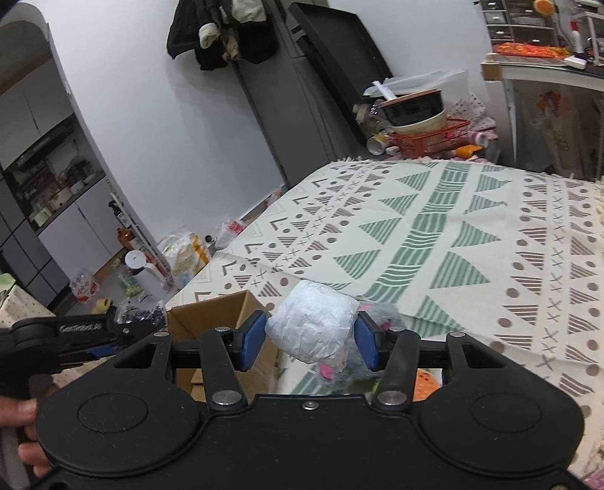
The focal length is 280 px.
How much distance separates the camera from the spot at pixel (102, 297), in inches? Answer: ~69.3 in
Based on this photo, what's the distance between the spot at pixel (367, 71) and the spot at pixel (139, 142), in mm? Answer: ~1107 mm
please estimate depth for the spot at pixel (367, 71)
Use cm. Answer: ~80.5 cm
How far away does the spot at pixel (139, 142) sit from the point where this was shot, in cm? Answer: ~115.0 cm
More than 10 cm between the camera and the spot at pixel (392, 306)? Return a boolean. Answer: true
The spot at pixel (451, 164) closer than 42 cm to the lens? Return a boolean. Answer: false
